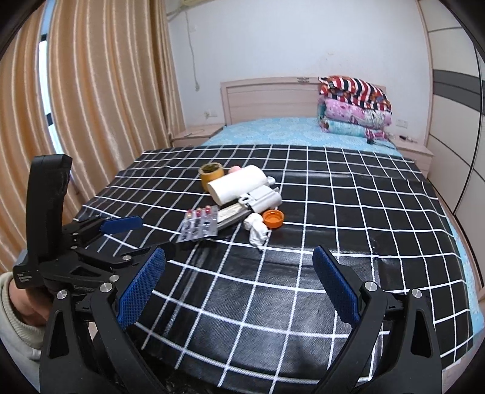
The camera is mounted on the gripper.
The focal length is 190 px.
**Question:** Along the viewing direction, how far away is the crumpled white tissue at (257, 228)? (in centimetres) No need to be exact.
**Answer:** Maybe 24 cm.

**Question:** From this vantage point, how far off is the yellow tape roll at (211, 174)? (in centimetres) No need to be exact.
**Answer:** 34 cm from the camera.

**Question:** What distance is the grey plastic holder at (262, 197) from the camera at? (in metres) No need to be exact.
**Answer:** 0.29 m.

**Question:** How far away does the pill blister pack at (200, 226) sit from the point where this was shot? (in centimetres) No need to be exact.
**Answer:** I'd estimate 27 cm.

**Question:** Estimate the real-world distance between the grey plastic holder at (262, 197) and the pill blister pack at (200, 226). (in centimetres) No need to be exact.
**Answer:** Straight line: 10 cm.

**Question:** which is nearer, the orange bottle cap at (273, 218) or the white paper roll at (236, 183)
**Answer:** The nearer one is the orange bottle cap.

